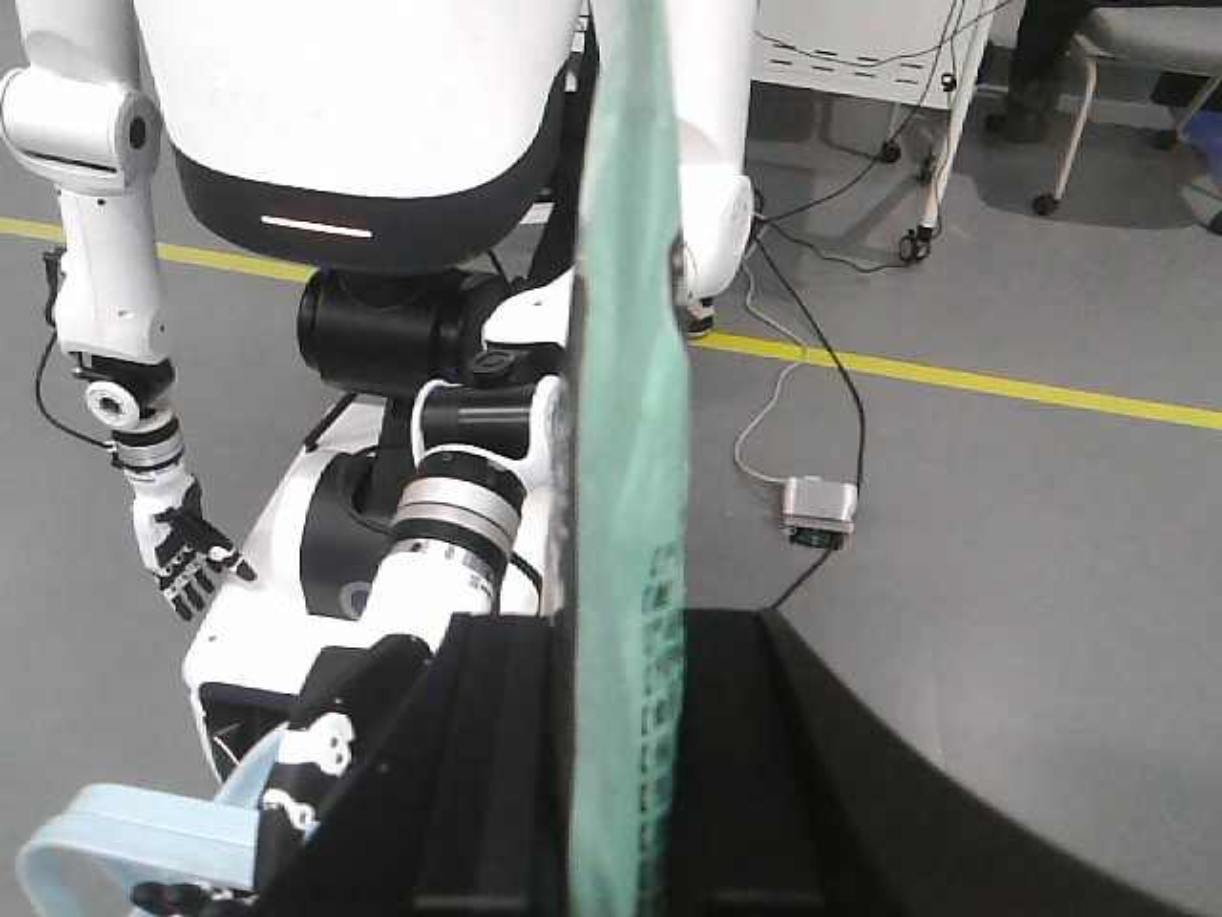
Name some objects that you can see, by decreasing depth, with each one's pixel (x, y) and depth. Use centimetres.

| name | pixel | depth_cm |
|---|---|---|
| gray office chair | [1165, 39] | 232.0 |
| white rolling cart | [927, 54] | 206.9 |

